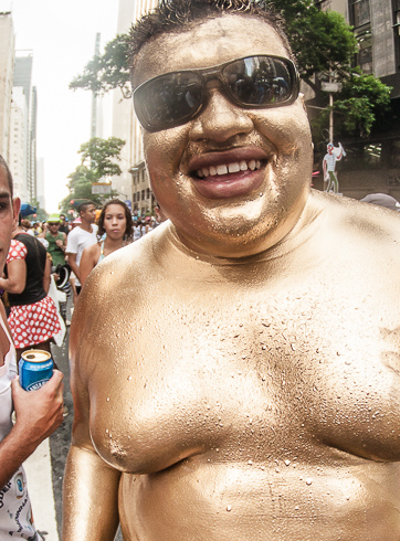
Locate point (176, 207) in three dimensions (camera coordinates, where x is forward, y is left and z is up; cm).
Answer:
(96, 4, 12)

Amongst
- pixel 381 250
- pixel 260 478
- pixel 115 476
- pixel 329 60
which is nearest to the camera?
pixel 260 478

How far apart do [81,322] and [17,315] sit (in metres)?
3.47

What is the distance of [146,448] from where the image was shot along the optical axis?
0.87 metres

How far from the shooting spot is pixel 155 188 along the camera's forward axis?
101 cm

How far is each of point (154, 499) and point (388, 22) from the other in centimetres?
1536

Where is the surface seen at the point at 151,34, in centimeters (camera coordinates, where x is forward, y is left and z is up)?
(106, 9, 47)

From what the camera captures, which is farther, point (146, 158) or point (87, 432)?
point (87, 432)

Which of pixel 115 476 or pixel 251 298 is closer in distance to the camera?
pixel 251 298

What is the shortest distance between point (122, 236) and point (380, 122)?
1805cm

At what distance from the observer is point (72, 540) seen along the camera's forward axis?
109 cm

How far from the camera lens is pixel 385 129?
68.6ft

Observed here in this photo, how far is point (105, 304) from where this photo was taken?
1.10 metres

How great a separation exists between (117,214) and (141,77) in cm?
409

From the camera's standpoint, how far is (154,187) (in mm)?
1015

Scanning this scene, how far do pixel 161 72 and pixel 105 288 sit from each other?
0.47 meters

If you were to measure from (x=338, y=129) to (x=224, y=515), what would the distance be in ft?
60.5

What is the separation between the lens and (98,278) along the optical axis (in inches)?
46.3

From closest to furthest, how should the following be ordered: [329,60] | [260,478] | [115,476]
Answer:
1. [260,478]
2. [115,476]
3. [329,60]

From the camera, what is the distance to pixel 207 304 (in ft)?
3.18

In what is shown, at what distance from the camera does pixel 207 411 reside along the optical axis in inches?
34.4

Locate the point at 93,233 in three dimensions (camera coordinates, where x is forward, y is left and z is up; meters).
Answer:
(6.36, 1.37, 0.43)
